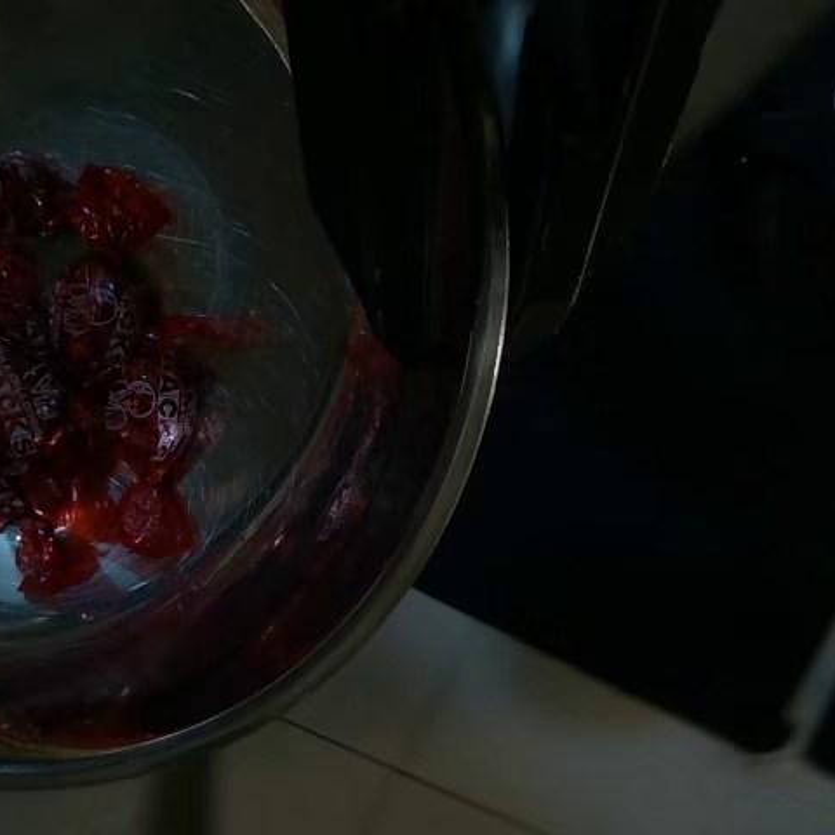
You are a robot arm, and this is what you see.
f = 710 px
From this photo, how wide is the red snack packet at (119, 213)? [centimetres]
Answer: 1.7 cm.
